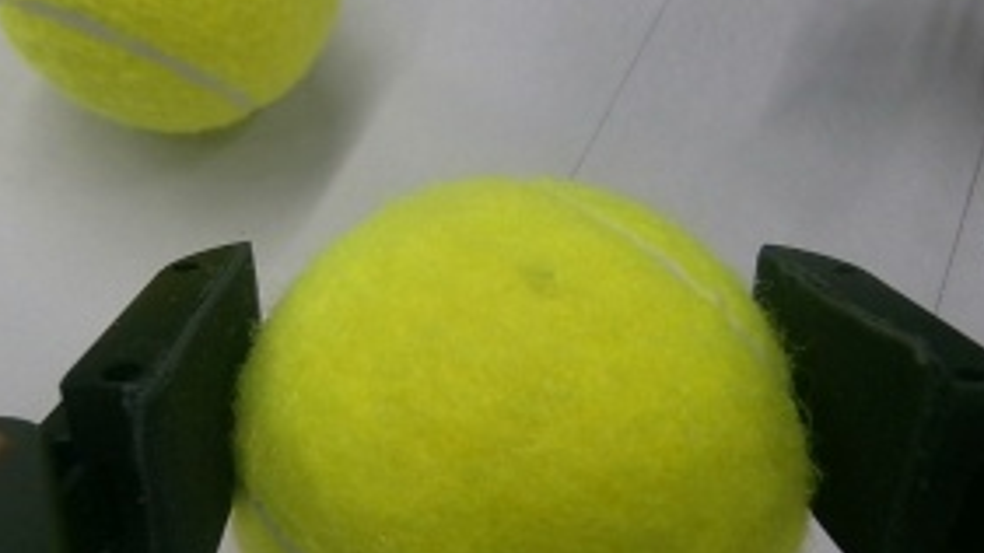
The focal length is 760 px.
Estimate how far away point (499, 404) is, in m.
0.078
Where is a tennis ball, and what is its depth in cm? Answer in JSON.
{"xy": [523, 467], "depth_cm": 7.6}
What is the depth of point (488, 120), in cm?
18.3
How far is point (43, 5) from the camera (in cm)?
12.4
